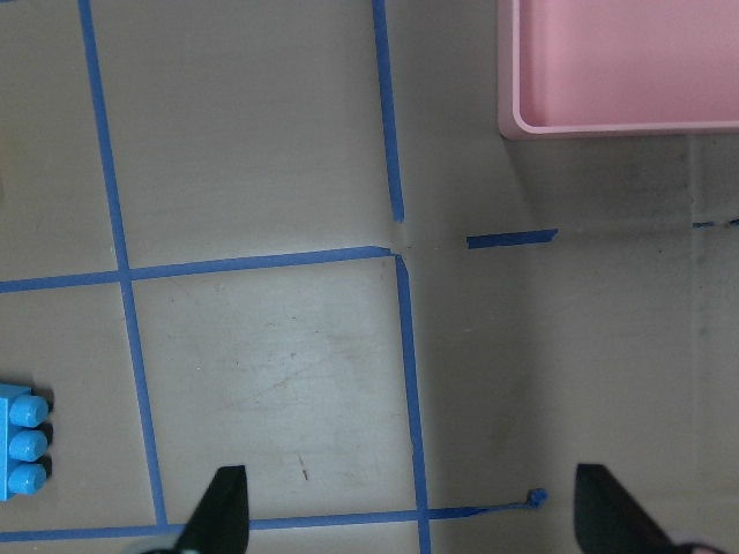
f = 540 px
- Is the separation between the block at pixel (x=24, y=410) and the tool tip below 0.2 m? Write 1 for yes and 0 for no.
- 0
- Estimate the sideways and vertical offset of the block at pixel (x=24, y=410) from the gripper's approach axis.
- 0.314 m left / 0.089 m down
